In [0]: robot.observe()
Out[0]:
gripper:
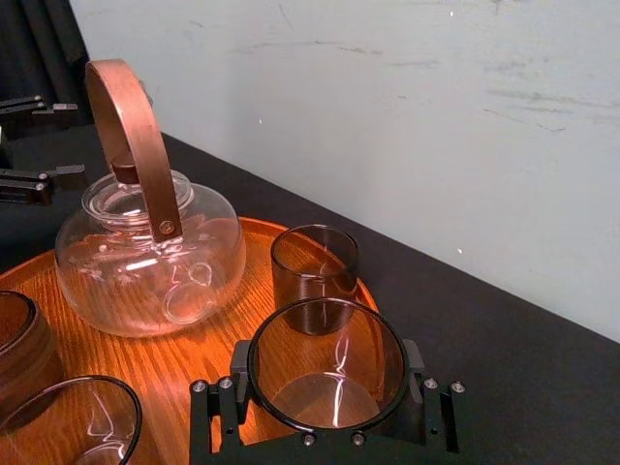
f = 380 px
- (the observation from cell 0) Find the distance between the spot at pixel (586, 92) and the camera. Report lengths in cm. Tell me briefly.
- Roughly 25.5 centimeters from the viewpoint.
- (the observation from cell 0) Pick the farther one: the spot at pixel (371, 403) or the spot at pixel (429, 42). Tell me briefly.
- The farther one is the spot at pixel (429, 42).
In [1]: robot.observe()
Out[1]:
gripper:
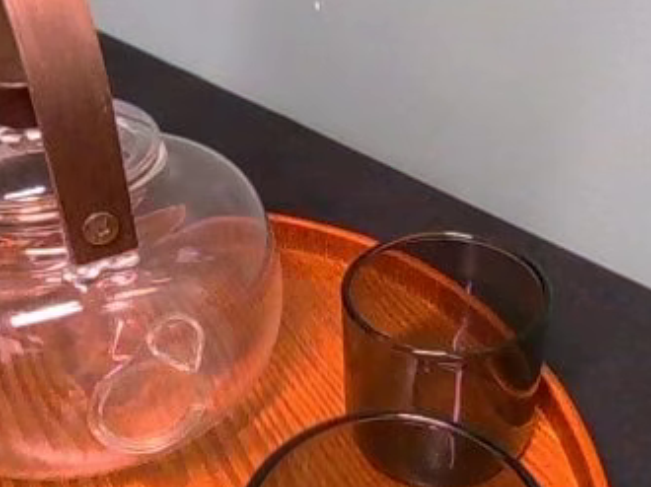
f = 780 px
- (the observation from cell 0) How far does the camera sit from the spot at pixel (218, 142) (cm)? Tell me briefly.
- Maybe 60.5 centimeters.
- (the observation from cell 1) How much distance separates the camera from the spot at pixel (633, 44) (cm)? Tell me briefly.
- Approximately 32.8 centimeters.
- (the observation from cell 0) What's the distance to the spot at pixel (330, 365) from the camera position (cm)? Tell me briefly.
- The depth is 19.9 centimeters.
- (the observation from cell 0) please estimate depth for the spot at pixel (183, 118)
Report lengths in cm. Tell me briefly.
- 65.2 centimeters from the camera.
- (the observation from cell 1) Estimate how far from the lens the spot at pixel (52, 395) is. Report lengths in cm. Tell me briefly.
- 23.5 centimeters or so.
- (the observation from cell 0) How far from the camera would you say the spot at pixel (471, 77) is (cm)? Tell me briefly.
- Depth: 30.3 centimeters.
